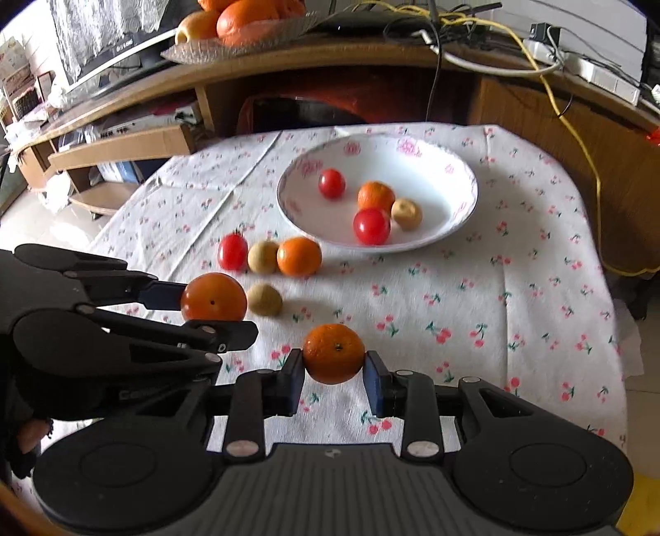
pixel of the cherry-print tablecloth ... (454, 297)
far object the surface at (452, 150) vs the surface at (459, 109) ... the surface at (459, 109)
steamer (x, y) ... not visible
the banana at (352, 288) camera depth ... not in the image
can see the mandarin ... Y
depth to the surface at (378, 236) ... 22 cm
